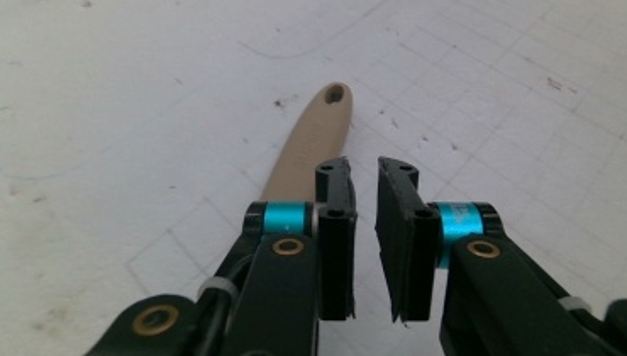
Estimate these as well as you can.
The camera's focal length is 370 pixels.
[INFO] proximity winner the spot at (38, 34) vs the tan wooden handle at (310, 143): the tan wooden handle at (310, 143)
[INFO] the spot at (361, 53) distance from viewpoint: 21 cm
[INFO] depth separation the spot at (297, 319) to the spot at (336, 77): 14 cm
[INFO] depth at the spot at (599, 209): 15 cm
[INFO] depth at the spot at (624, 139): 17 cm
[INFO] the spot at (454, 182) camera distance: 16 cm
